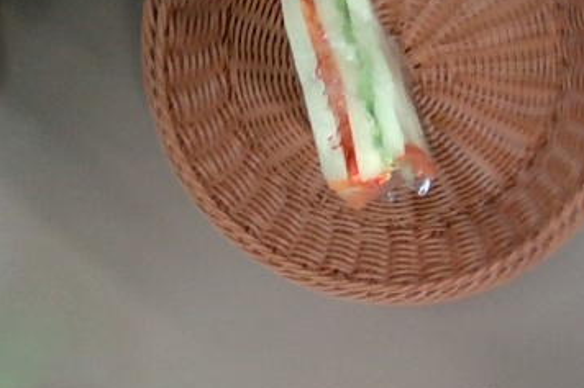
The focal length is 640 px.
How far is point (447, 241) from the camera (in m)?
0.431
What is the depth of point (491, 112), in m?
0.418
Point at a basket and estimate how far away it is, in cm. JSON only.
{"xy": [532, 9], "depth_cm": 39.4}
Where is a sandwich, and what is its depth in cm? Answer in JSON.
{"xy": [351, 79], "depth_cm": 34.3}
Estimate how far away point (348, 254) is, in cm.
44.0
